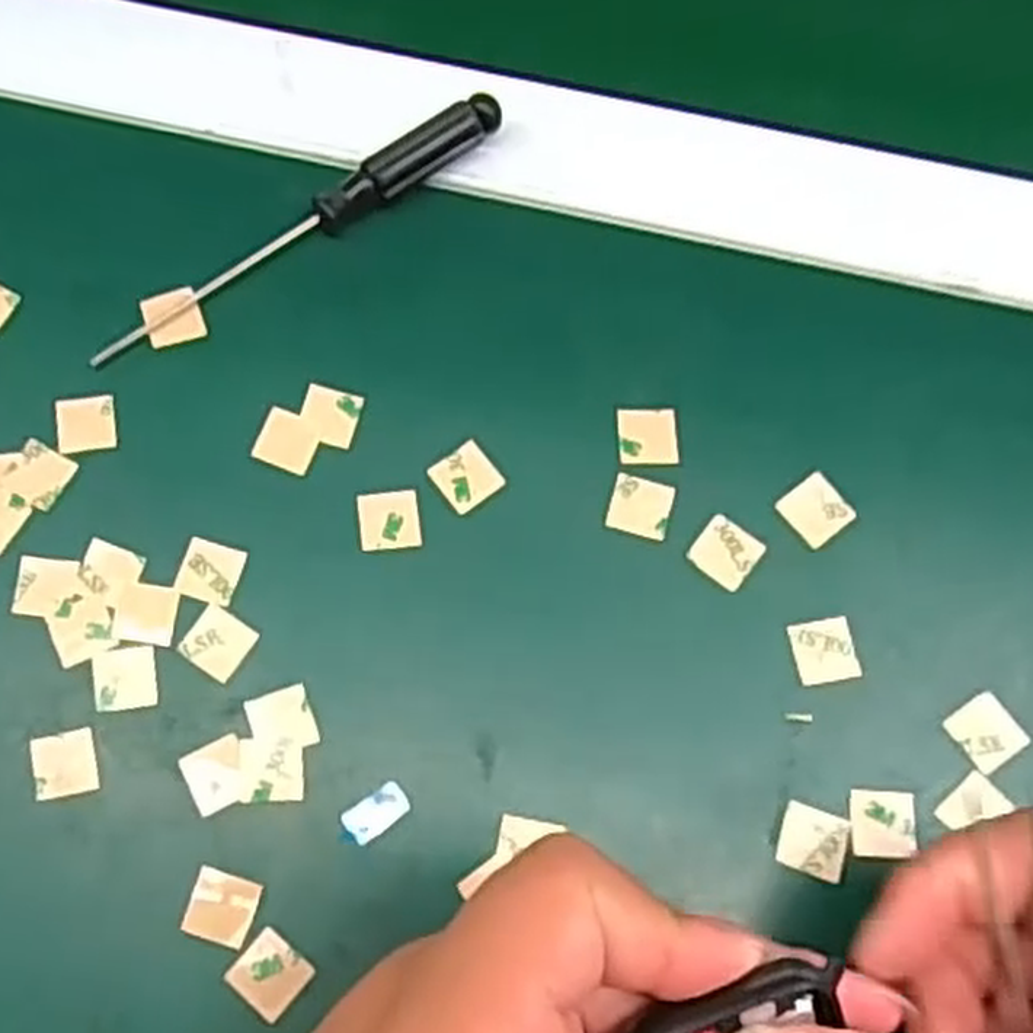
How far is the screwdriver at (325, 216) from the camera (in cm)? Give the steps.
Edge pixels: (90, 366), (498, 103)
Real size across the view ~ 13.4 cm
Size in pixels = sqrt((498 - 90)**2 + (366 - 103)**2) = 485 px
Focal length ~ 1160 px
Depth = focal length * real size / size in pixels = 1160 * 13.4 / 485 = 32.0 cm
